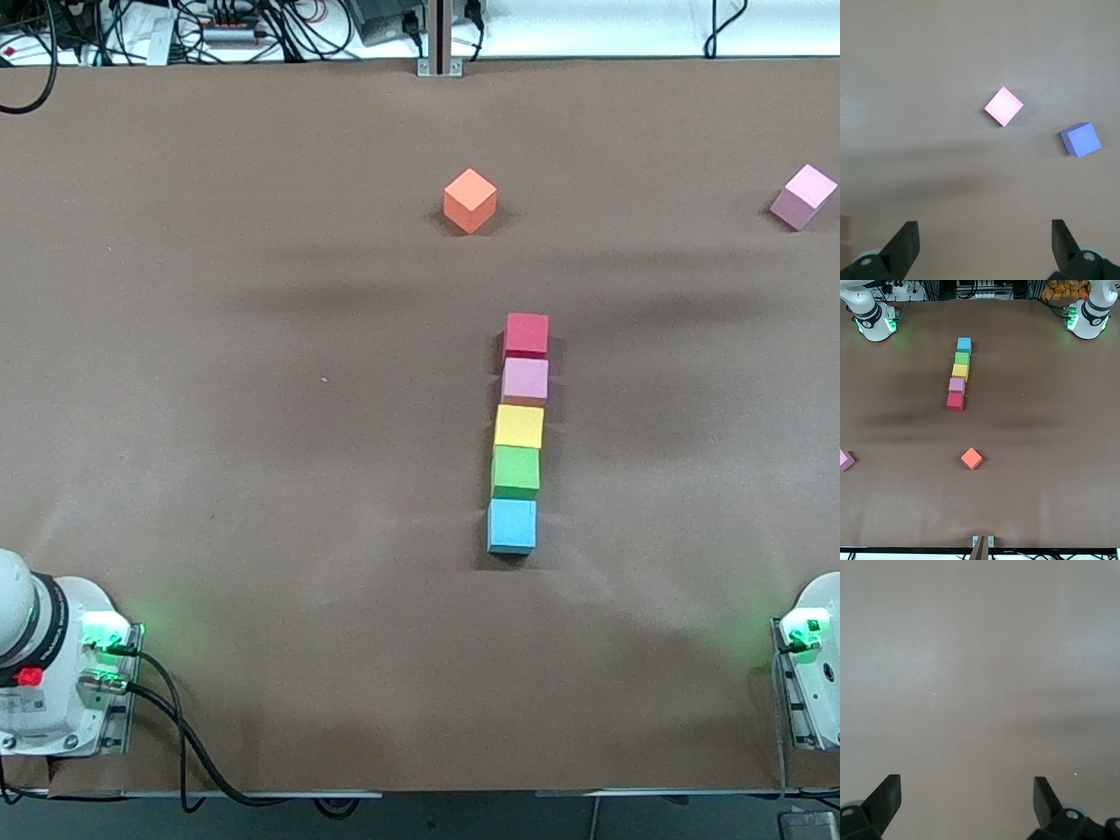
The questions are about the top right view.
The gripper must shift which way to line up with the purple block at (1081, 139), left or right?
Right for the purple block at (1081, 139).

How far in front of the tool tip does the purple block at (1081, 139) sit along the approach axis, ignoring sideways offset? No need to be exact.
13 inches or so.

